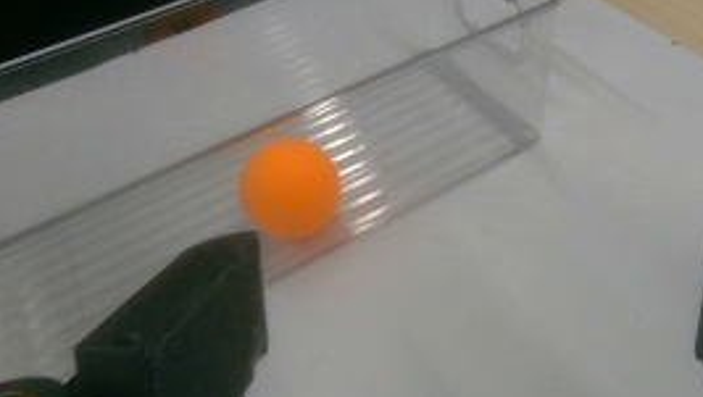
Between the spot at x=459, y=74 and the spot at x=193, y=6, what's closest to the camera? -> I'd say the spot at x=459, y=74.
Where along the depth axis is the spot at x=130, y=190, counting from the camera in m? -> About 0.181 m.
Depth-wise, how much farther is the spot at x=48, y=256 than the spot at x=227, y=274 in m? -> 0.102 m behind.
How far off is the spot at x=672, y=114 from whoever took this picture in m? -> Maybe 0.266 m.
How far back from the lens is the spot at x=317, y=77 in m? -> That's 0.302 m.
Not the pixel distance, the real one: how far is the spot at x=459, y=74 from the spot at x=317, y=77 in m? -> roughly 0.109 m
